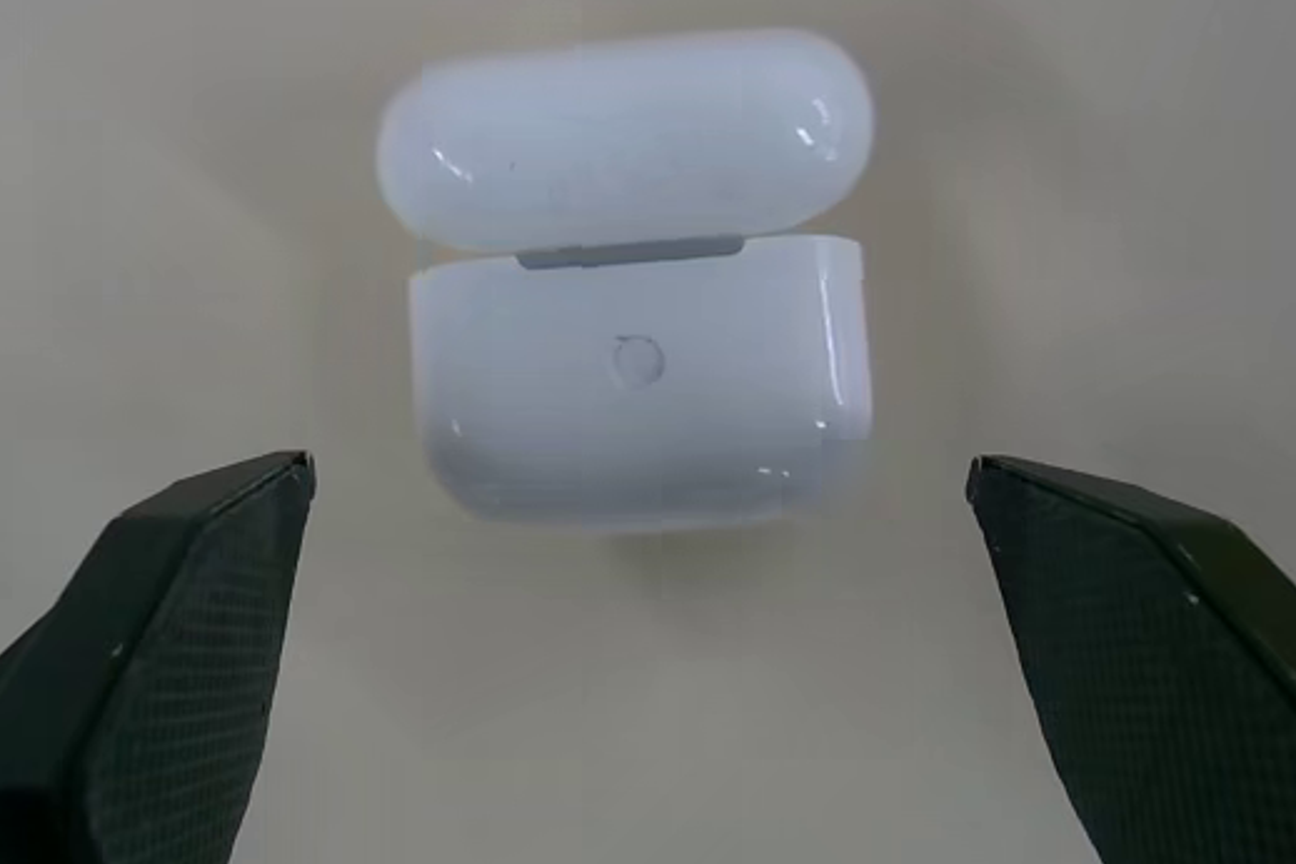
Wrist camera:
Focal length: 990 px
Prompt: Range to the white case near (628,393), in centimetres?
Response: It's 9.2 cm away.

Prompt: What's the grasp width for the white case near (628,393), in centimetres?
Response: roughly 4.4 cm

